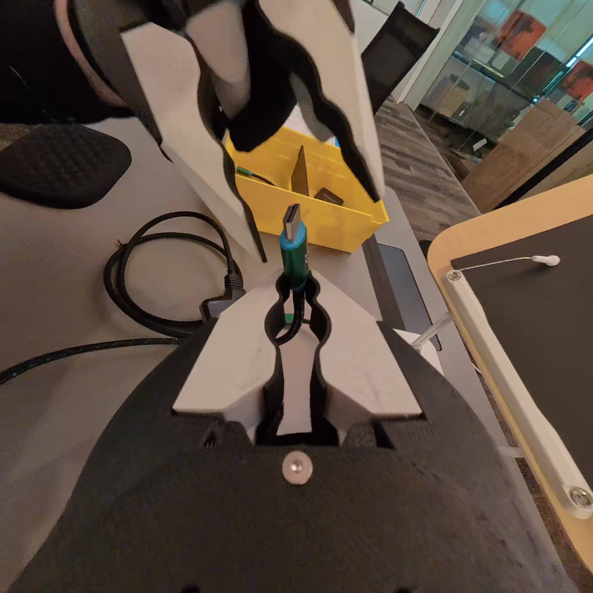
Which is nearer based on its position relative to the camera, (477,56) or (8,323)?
(8,323)

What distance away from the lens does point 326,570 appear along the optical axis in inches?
1.49

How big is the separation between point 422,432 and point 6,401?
0.342 metres

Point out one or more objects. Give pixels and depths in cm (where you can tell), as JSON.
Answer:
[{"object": "black board", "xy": [529, 321], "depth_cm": 23.7}, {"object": "yellow bin", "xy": [321, 218], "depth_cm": 42.7}, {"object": "small black box", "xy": [329, 196]}, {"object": "black cable", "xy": [160, 269]}, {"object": "grey table", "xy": [64, 288], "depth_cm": 29.2}]

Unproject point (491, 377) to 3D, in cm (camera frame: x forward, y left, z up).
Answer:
(23.6, -18.4, -7.7)

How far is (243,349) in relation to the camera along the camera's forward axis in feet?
0.268

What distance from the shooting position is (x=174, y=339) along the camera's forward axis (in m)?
0.300

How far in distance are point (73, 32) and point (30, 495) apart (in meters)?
0.339

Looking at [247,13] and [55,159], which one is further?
[55,159]

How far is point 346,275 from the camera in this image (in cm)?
47.7

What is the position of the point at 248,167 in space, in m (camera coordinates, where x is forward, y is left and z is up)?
(0.541, 0.105, 0.281)

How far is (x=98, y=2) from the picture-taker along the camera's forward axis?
0.314ft

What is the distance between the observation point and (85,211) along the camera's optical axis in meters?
0.354

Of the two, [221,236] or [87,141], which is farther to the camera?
[87,141]

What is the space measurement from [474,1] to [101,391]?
5790mm

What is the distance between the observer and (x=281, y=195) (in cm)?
38.4

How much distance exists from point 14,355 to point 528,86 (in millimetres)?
6110

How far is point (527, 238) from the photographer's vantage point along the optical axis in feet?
0.891
